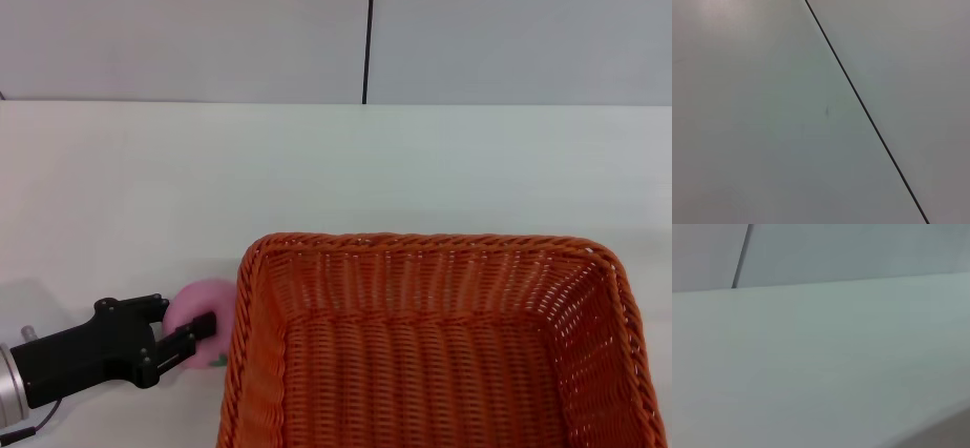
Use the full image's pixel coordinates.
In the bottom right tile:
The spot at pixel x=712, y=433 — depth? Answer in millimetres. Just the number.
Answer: 284
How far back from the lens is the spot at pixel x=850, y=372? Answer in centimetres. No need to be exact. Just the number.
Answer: 39
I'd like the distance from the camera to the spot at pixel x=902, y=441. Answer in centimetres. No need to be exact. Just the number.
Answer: 33
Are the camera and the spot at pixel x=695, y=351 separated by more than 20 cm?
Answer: yep
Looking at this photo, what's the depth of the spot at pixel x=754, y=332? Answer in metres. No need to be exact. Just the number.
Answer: 0.40
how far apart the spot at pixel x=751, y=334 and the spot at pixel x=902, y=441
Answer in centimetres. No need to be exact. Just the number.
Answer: 14
